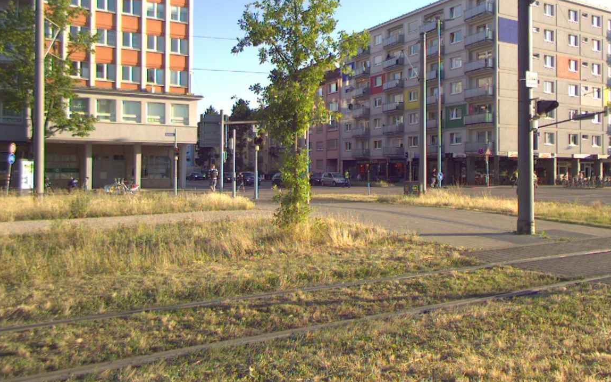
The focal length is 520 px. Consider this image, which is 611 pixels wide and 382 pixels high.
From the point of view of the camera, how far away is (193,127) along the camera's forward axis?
47.6m

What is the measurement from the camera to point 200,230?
11.5 meters

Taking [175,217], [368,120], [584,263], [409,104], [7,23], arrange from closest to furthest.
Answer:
[584,263] < [175,217] < [7,23] < [409,104] < [368,120]

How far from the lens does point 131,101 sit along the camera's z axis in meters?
45.3

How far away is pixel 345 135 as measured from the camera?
78.8 m

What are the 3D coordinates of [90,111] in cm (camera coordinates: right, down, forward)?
(-1771, -631, 4333)

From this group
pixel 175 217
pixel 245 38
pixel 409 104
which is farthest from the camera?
pixel 409 104

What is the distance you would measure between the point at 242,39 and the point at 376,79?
66584 mm

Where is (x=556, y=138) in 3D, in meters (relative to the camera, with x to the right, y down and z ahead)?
(28.75, -5.83, 59.14)

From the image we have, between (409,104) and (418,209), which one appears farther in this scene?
(409,104)

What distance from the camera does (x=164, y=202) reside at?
16826 mm

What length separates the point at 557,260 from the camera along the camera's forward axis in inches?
330

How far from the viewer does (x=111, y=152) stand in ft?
166

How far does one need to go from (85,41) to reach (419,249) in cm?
3555

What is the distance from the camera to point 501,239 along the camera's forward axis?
10.5 m

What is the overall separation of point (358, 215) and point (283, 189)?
4.21 m

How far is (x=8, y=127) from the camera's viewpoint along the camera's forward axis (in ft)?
153

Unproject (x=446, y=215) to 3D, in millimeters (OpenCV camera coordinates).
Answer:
(3865, 633, 14307)

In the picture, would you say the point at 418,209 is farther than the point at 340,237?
Yes

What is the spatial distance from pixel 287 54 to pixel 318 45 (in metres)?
1.20

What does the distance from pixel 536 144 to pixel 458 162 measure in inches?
357

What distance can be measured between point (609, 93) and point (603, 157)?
852 centimetres

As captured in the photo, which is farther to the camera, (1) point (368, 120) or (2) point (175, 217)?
(1) point (368, 120)
